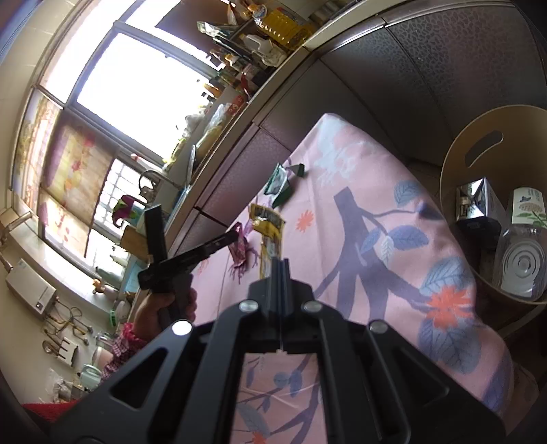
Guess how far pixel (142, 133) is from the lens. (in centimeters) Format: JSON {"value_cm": 117.5}
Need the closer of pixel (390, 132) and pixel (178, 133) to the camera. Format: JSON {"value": "pixel (390, 132)"}
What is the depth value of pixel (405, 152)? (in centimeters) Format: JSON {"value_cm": 85.4}
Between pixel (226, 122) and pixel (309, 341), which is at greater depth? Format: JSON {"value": "pixel (226, 122)"}
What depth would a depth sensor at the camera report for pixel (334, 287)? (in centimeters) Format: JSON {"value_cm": 18.0}
